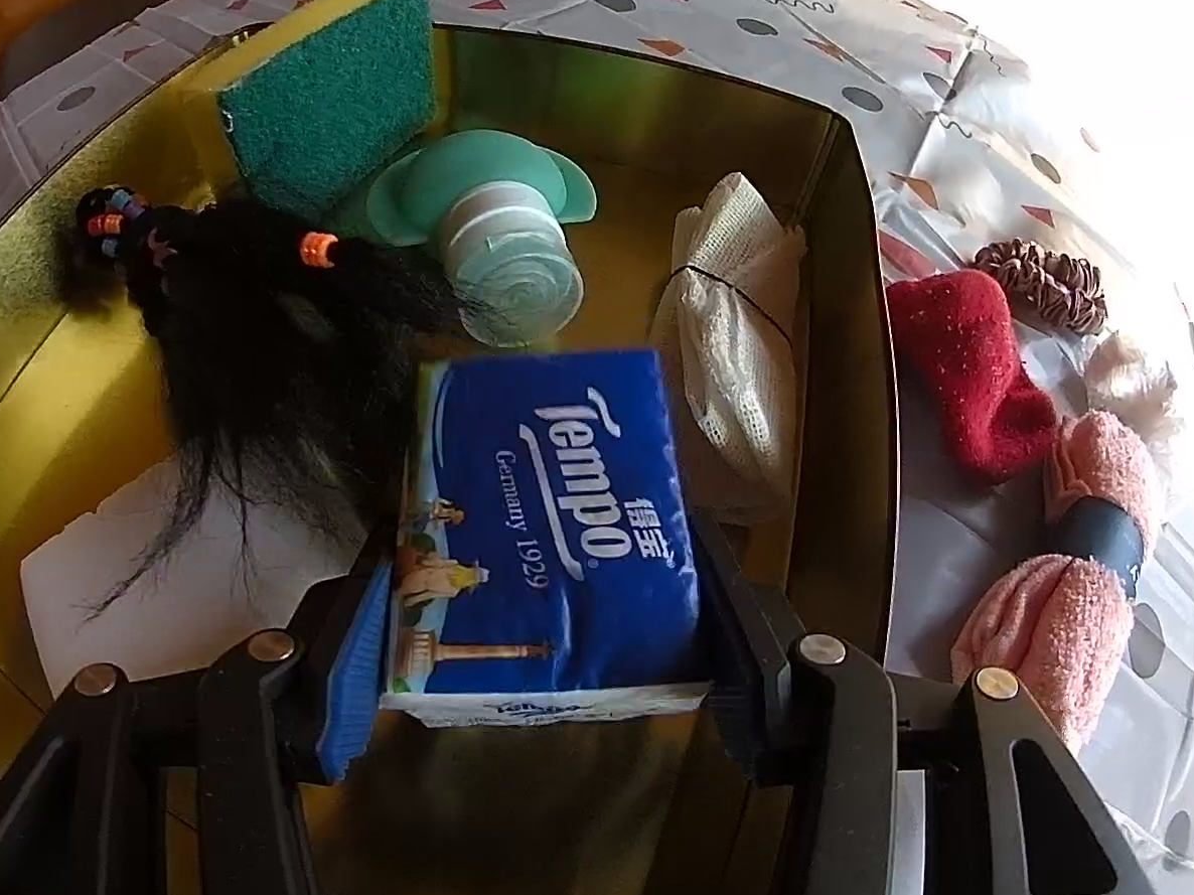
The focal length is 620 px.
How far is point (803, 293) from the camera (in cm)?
19.7
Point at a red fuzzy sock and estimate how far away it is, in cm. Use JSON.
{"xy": [952, 322], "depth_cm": 17.7}
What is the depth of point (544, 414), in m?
0.12
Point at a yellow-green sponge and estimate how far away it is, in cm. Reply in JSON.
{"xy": [326, 91], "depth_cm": 19.0}
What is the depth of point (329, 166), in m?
0.21
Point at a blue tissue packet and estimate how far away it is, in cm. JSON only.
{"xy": [545, 586], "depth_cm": 9.5}
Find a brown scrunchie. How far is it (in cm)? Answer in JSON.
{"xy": [1059, 286], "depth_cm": 20.8}
